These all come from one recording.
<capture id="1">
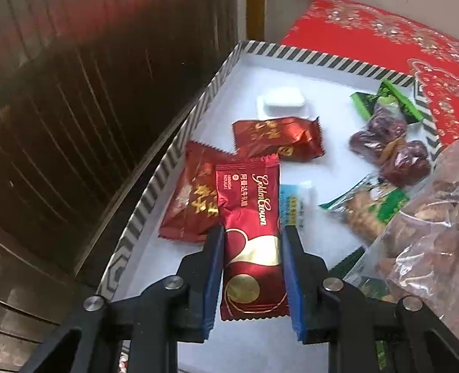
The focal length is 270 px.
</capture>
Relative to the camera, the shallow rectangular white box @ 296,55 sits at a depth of 27.4 centimeters.
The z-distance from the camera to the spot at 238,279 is 11.2 centimeters.
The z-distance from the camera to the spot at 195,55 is 53.3 centimeters.
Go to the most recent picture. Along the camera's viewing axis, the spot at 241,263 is 11.4 centimeters out.
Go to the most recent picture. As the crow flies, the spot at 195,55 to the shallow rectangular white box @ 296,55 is 33.2 centimeters.
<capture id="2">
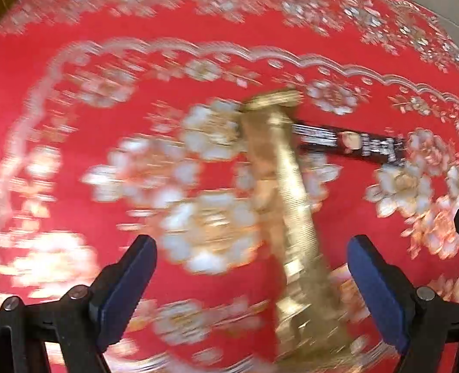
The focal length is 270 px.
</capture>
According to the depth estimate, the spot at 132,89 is 20.0 centimeters from the camera.
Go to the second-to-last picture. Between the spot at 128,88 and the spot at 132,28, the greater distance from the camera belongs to the spot at 128,88.
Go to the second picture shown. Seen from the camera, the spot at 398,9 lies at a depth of 32.6 centimeters.
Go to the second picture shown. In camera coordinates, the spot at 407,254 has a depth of 16.5 centimeters.
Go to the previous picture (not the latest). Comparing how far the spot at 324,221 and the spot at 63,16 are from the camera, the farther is the spot at 63,16.
